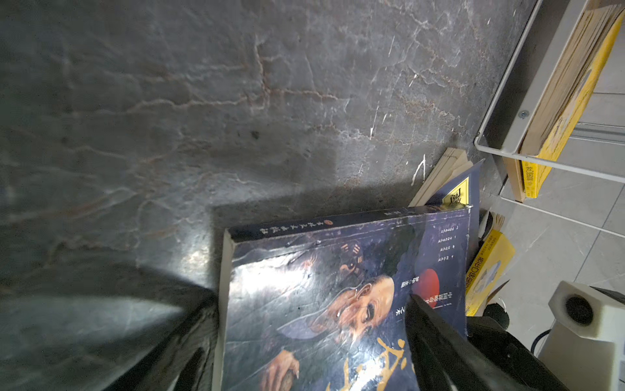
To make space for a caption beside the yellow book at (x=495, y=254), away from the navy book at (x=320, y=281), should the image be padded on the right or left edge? right
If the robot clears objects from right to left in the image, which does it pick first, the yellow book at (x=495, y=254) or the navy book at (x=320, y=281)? the yellow book
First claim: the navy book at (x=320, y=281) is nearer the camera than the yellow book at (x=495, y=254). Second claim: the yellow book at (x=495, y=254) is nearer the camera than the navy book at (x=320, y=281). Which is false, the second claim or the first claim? the second claim
